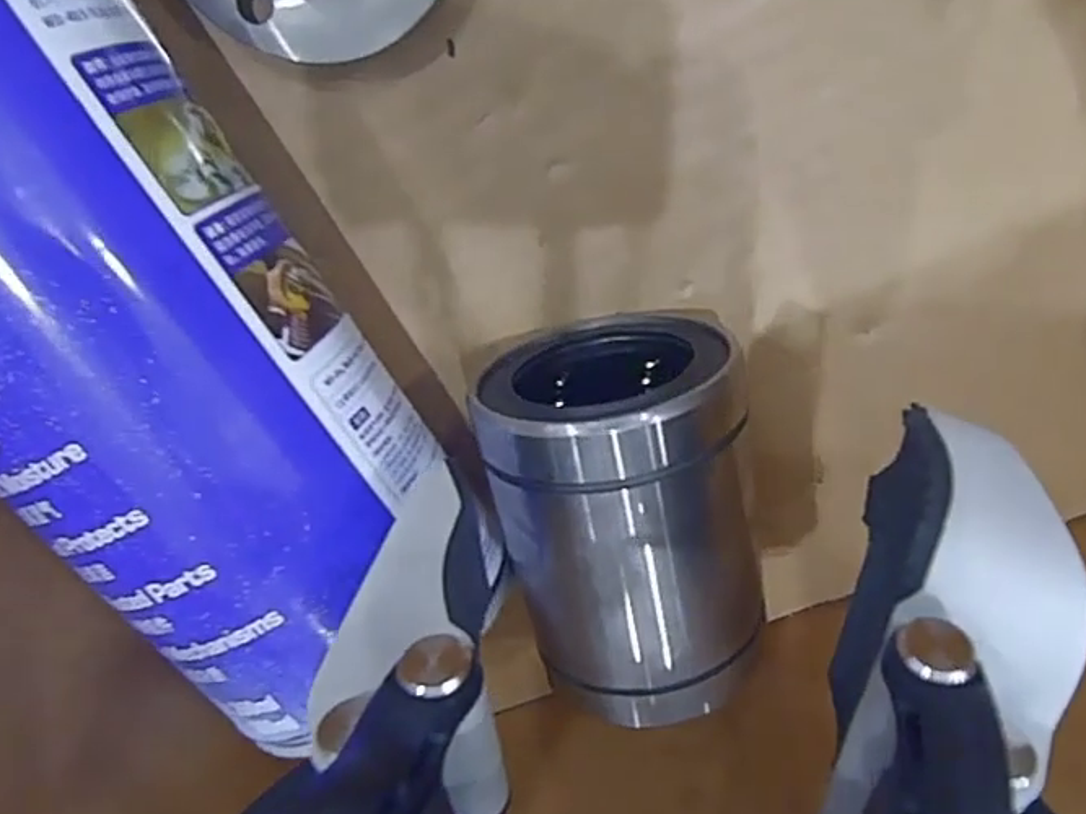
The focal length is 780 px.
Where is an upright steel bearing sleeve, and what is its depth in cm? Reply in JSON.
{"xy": [629, 551], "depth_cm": 14.0}
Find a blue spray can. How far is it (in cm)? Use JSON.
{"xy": [7, 293], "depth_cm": 10.3}
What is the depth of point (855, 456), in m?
0.185
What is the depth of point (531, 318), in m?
0.168
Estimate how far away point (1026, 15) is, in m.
0.135
